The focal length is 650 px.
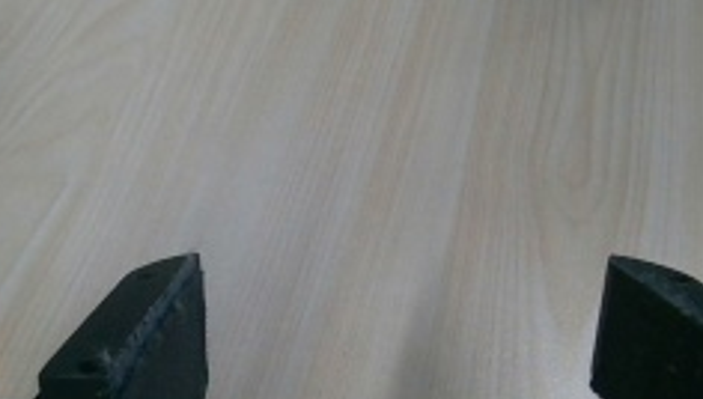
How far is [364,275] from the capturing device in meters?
0.188

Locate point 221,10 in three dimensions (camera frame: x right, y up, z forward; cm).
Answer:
(-5.1, 7.4, 26.1)

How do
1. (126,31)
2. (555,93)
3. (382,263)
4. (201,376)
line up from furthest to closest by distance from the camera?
(126,31), (555,93), (382,263), (201,376)

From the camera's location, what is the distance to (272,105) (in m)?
0.229

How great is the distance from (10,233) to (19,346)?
0.040m

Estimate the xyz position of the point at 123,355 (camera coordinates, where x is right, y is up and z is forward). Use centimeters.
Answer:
(-2.6, -1.8, 7.3)

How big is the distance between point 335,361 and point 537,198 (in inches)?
3.30

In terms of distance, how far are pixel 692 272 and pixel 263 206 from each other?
5.11 inches

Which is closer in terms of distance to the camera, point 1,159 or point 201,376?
point 201,376

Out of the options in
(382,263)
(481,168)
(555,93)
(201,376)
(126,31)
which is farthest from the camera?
(126,31)

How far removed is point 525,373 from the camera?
0.169m

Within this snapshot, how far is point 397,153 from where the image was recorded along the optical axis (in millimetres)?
216

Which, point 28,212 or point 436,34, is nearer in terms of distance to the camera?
point 28,212

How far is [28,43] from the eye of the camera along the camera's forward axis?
0.250 meters

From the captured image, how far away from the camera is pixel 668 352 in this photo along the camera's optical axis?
0.085m

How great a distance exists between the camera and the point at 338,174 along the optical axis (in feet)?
0.691

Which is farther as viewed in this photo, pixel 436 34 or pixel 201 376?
pixel 436 34

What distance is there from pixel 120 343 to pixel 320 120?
0.517 ft

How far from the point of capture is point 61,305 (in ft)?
0.596

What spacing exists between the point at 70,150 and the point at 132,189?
2.9cm

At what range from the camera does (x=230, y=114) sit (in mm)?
227

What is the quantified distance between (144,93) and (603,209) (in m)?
0.160

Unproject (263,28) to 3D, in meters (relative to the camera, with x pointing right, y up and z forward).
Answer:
(-0.034, 0.065, 0.254)
